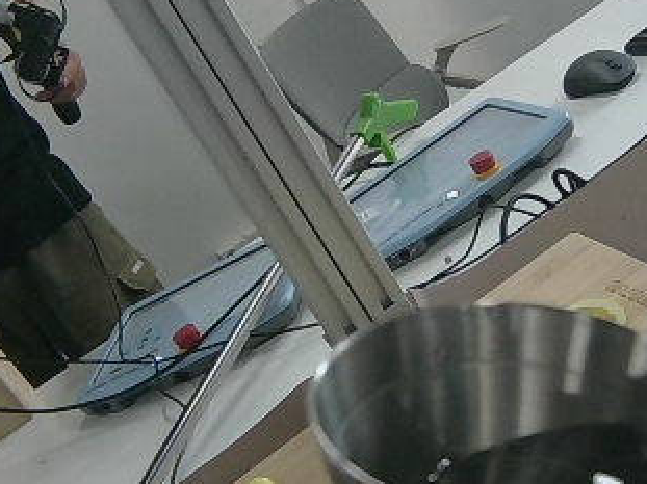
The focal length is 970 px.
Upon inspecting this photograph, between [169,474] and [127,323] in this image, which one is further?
[127,323]

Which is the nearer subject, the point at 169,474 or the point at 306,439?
the point at 306,439

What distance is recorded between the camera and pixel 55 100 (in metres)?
1.371

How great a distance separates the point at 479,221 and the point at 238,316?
0.950 feet

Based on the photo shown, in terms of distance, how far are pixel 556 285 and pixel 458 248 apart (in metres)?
0.402

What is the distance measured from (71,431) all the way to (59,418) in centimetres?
6.5

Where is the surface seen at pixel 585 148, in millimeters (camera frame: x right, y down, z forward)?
(291, -104, 1051)

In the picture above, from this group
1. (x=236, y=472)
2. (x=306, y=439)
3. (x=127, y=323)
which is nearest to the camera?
(x=306, y=439)

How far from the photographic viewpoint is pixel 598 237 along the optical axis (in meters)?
0.667

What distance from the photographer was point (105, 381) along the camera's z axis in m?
1.171

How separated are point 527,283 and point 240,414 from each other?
1.402ft

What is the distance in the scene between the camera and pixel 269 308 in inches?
42.13

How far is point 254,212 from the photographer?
654 mm

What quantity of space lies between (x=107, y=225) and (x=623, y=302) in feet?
4.193

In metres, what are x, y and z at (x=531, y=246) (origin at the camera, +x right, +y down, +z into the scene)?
(0.155, 0.003, 0.711)

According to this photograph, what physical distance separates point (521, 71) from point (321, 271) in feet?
2.722

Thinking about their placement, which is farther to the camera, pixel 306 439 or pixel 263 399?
pixel 263 399

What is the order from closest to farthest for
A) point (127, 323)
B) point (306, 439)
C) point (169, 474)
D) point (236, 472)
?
point (306, 439)
point (236, 472)
point (169, 474)
point (127, 323)

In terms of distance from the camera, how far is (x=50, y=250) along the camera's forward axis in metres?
1.620

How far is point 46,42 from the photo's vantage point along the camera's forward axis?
121.4 centimetres

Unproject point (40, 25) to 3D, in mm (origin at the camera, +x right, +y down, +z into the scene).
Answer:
(-341, -263, 1201)

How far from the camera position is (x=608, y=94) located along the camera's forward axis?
3.766 feet

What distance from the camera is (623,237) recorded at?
0.650 m
